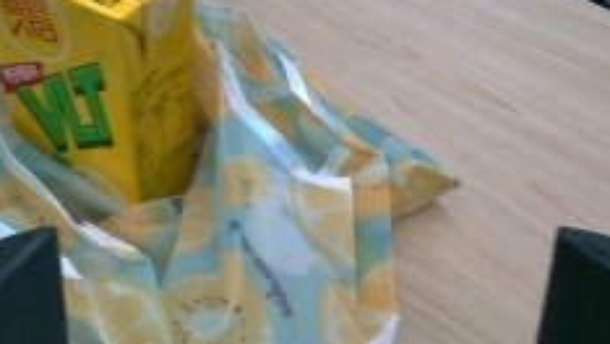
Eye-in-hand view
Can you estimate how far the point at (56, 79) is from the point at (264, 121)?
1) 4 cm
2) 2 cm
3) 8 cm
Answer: 3
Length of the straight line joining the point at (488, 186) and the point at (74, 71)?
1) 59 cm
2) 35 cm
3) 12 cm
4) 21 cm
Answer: 4
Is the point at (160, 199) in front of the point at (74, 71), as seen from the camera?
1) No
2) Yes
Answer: 1
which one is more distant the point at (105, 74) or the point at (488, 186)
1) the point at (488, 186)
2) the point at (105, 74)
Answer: 1
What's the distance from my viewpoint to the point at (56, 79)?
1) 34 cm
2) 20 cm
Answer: 2
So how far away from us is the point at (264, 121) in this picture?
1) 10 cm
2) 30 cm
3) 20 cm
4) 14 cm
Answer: 3
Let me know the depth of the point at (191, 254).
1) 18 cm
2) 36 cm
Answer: 1
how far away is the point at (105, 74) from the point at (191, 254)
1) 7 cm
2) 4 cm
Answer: 1
